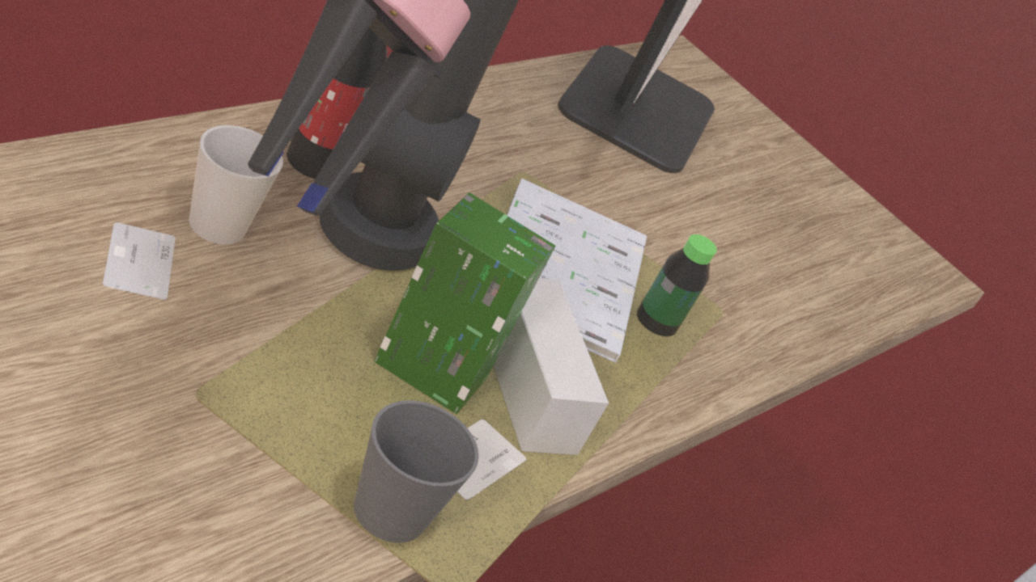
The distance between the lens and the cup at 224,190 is 1.26 m.
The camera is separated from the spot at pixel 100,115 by 2.53 m.
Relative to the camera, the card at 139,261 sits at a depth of 1.25 m.
